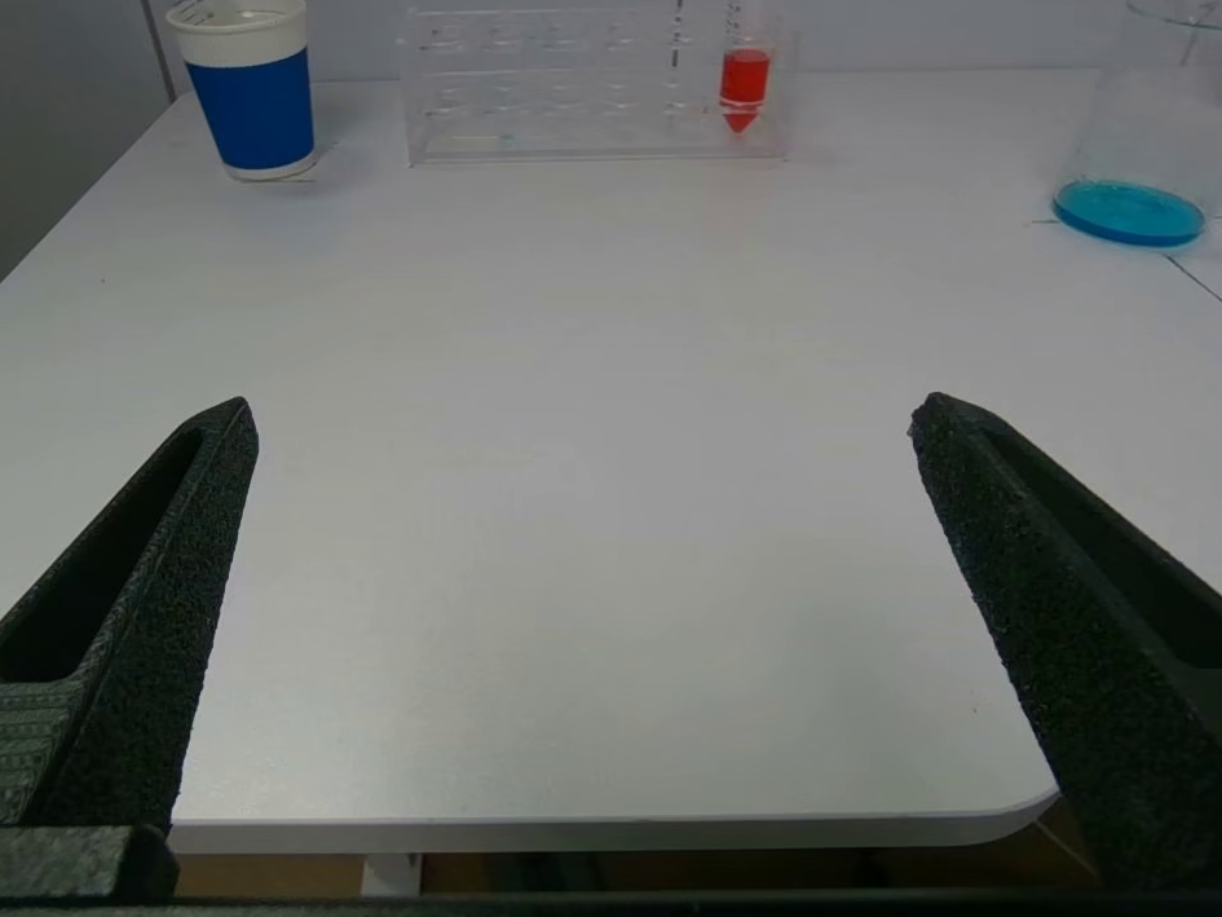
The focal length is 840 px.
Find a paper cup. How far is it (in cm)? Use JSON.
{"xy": [239, 32], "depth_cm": 45.4}
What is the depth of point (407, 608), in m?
0.27
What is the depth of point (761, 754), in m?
0.23
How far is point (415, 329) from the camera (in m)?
0.39
